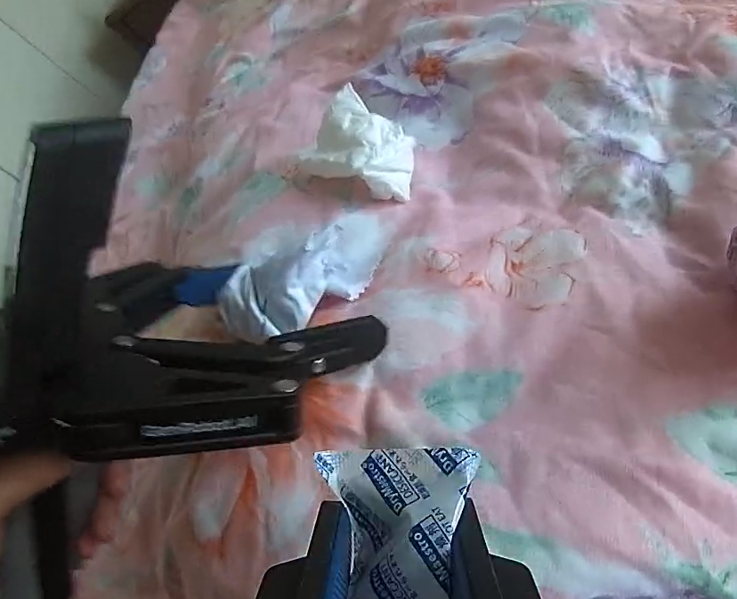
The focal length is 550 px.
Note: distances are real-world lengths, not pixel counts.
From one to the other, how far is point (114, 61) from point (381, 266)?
175.0cm

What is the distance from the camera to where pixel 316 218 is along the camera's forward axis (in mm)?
305

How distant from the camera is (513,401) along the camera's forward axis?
0.20m

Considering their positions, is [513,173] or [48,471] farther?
[513,173]

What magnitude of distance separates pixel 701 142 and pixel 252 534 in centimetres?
29.0

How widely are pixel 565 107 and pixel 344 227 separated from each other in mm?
147

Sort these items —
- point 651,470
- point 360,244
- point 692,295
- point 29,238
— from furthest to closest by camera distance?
point 360,244, point 692,295, point 651,470, point 29,238

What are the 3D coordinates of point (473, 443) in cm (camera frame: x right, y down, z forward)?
(3.8, 5.2, 19.1)

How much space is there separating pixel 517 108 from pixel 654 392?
0.19m

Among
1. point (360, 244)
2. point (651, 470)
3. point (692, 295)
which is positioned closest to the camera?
point (651, 470)

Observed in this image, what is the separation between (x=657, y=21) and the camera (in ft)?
0.97

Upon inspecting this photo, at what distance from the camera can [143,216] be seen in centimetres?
54.8

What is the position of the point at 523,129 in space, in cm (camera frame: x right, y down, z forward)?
(8.8, -10.0, 29.9)

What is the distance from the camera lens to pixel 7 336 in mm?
143

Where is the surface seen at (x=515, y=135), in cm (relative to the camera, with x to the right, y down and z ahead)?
(8.3, -9.6, 30.0)

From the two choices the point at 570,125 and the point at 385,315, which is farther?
the point at 570,125

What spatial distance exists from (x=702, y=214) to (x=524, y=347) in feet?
0.38

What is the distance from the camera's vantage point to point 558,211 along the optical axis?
265mm

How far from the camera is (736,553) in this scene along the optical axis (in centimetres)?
14.7

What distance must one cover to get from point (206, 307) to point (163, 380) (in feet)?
0.41

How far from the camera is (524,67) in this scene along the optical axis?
12.40 inches

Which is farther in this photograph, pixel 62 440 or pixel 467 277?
pixel 467 277

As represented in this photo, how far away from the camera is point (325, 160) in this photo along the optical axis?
1.018 feet
